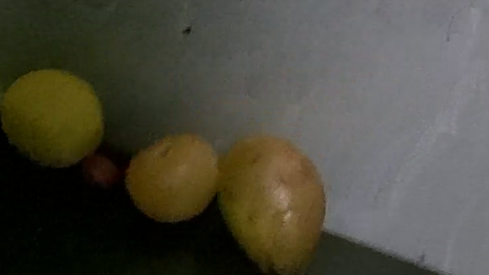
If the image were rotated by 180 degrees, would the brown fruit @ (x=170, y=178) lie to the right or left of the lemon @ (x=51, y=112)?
left
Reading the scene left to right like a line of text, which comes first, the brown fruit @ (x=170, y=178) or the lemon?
the lemon
